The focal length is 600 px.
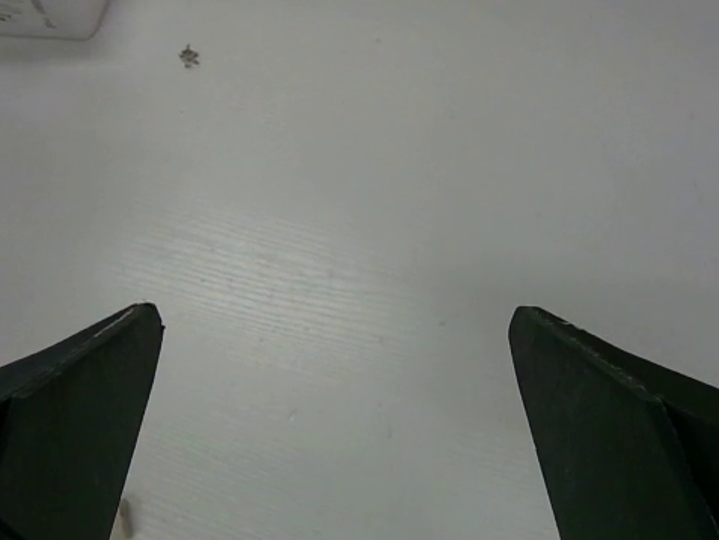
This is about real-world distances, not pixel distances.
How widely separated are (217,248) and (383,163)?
4.67 inches

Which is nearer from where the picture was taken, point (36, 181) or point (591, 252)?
point (591, 252)

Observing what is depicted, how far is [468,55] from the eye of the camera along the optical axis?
40.9 cm

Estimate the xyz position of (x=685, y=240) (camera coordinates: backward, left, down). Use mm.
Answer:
(-350, -188, -17)

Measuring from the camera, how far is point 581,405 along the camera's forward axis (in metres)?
0.108

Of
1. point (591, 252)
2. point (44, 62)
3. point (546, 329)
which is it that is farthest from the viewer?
point (44, 62)

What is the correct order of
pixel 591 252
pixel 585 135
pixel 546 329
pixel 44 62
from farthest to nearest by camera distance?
pixel 44 62 → pixel 585 135 → pixel 591 252 → pixel 546 329

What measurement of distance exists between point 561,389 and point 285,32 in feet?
1.249

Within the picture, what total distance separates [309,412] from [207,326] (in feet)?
0.262

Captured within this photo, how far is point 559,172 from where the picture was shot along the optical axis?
371 mm

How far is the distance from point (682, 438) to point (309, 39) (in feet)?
1.321

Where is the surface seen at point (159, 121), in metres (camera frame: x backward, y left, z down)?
(-0.407, 0.142, -0.105)

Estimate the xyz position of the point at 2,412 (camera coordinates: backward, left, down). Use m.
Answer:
(-0.082, 0.050, 0.020)

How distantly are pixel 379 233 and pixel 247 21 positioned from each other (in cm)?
20.3

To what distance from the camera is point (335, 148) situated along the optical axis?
1.277ft

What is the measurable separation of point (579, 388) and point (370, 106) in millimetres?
321

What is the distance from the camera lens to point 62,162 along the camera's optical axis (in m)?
0.401

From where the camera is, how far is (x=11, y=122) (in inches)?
16.41

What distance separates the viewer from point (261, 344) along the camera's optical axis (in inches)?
13.59

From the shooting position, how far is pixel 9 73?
1.426 ft

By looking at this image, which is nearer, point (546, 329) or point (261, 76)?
point (546, 329)

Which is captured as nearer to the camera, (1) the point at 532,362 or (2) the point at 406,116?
(1) the point at 532,362

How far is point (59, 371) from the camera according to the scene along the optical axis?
0.322ft
